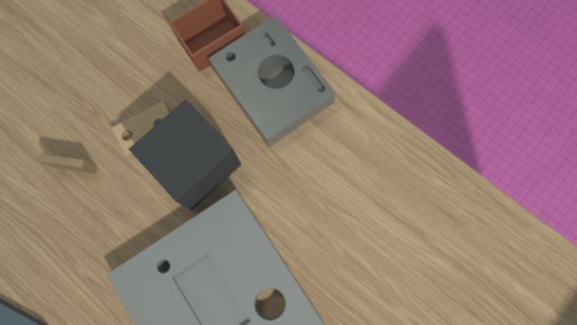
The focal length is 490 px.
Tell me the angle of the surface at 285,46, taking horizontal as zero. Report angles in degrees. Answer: 0 degrees
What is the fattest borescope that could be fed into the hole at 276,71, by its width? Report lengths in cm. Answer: 4 centimeters
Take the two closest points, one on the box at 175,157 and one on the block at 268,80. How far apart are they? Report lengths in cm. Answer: 4 centimeters
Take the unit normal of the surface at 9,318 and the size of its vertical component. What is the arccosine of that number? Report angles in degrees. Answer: 0 degrees
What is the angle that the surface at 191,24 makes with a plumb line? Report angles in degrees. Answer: 0 degrees
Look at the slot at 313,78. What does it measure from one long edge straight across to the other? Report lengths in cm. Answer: 1 centimeter
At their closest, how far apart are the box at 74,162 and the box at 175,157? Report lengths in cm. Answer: 6 centimeters
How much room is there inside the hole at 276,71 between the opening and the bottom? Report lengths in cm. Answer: 3 centimeters
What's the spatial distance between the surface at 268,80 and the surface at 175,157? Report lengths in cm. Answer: 17 centimeters
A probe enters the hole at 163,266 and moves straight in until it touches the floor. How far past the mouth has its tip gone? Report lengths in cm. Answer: 3 centimeters
